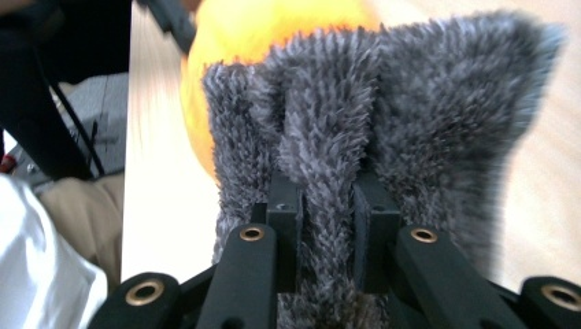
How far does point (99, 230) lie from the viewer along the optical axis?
0.999 feet

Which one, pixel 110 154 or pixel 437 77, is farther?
pixel 110 154

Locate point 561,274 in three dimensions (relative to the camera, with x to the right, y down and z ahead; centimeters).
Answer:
(13.5, 5.5, 14.8)

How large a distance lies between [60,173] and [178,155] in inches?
14.58

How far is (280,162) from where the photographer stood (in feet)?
0.297

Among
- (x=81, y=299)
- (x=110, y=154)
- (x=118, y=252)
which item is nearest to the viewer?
(x=81, y=299)

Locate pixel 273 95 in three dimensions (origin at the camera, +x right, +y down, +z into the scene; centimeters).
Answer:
(-0.5, -2.0, 8.3)

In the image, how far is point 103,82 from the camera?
1563mm

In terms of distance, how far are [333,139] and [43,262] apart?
289 millimetres

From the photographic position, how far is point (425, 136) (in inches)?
3.38

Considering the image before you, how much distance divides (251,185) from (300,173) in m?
0.018

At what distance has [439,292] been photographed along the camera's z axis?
5.2 centimetres

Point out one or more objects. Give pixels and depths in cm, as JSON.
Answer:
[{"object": "toy", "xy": [274, 32], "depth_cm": 12.2}, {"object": "cloth", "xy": [384, 137], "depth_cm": 8.8}]

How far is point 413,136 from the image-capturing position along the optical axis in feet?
0.284

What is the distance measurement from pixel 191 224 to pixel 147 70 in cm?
20.7

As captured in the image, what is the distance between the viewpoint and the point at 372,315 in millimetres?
89

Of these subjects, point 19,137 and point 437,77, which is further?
point 19,137

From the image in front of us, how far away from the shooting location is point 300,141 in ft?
0.272
